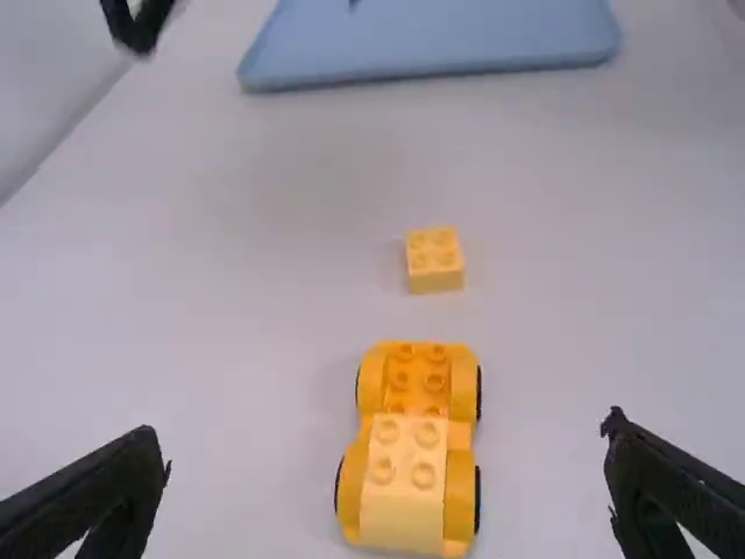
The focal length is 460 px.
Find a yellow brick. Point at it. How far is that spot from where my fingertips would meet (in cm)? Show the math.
Where the fingertips would meet: pixel (384, 448), depth ~ 9.5 cm
Yellow brick: pixel (435, 262), depth ~ 27.0 cm
Ahead = object depth - fingertip depth = 27.0 - 9.5 = 17.5 cm
Right of the fingertips ~ 3.1 cm
Down from the fingertips ~ -4.7 cm
Total distance = sqrt(ahead**2 + right**2 + down**2) = sqrt(17.5**2 + 3.1**2 + (-4.7)**2) = 18.4 cm
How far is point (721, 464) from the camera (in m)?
0.200
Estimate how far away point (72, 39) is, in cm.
50.3
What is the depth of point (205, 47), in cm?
56.4
